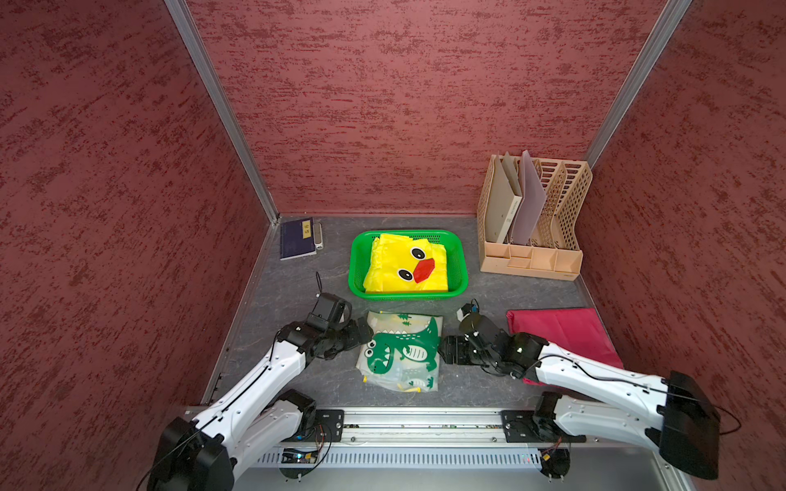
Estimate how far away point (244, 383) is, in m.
0.478
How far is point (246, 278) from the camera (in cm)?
107.8
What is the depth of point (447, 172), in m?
1.105
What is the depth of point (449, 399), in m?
0.799
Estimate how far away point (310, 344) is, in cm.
56.3
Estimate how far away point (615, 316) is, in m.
0.934
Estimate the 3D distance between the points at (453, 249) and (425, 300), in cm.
20.1
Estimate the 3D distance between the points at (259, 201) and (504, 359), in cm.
104.0
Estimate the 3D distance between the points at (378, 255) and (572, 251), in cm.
68.6
